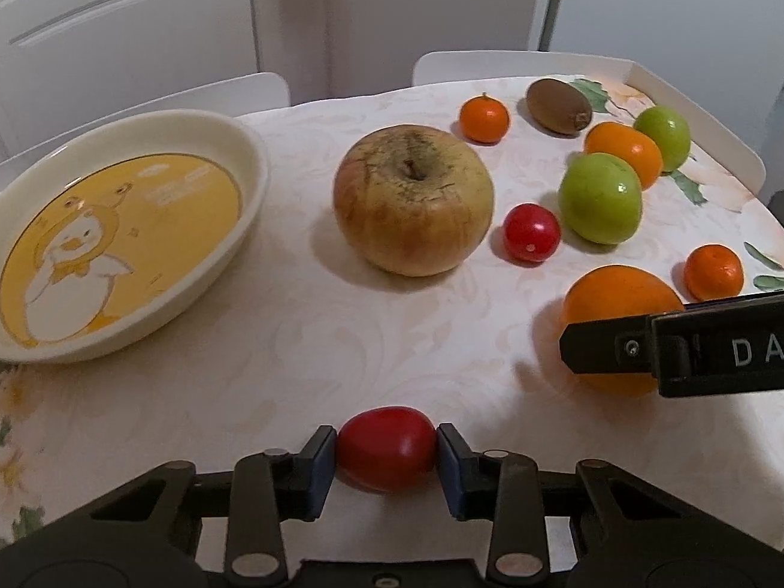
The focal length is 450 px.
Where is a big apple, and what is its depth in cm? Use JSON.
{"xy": [413, 199], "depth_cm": 17.1}
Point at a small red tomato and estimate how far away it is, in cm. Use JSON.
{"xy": [386, 448], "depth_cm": 13.8}
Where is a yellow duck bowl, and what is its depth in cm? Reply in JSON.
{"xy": [250, 160], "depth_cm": 22.4}
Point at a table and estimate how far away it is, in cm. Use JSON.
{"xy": [286, 340], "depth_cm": 19.1}
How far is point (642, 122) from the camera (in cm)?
27.9
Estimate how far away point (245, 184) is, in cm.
22.8
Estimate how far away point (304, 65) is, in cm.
104.5
